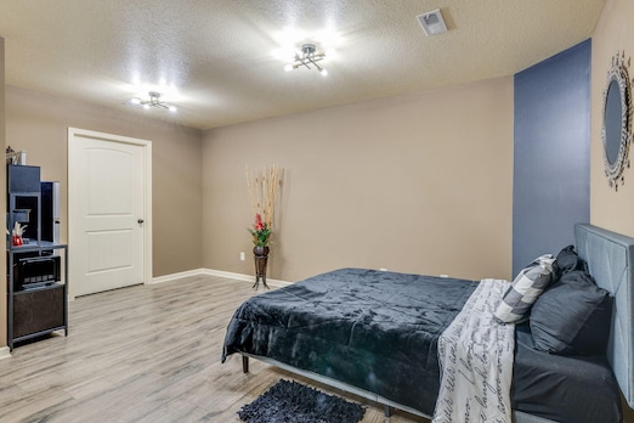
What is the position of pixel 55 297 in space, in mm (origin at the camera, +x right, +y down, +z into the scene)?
(-2417, 794, 3128)

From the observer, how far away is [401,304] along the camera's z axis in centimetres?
225

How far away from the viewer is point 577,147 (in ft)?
8.66

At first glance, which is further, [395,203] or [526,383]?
[395,203]

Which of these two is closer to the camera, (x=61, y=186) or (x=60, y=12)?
(x=60, y=12)

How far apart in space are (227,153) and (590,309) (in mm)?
5218

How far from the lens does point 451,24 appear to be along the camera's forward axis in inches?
94.6

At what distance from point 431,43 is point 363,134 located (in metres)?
1.68

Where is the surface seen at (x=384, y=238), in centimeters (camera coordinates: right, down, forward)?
(85, 34, 412)

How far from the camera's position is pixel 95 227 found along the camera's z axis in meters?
4.64

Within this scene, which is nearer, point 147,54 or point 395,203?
point 147,54

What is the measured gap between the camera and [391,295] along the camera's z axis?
2463 millimetres

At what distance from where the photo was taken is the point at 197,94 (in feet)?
13.2

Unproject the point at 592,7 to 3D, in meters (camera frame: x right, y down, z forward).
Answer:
(1.83, -1.35, 2.16)

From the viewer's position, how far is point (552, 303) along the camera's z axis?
5.28ft

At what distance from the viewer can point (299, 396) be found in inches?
82.8

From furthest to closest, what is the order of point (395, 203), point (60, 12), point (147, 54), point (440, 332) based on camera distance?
point (395, 203) → point (147, 54) → point (60, 12) → point (440, 332)

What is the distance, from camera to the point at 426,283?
9.16 feet

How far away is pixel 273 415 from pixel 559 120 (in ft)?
10.5

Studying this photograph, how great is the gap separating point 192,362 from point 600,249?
2791 millimetres

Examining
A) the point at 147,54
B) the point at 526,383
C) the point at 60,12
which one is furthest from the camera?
the point at 147,54

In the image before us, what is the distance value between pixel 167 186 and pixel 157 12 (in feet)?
11.6

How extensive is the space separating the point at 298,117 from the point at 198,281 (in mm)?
3031
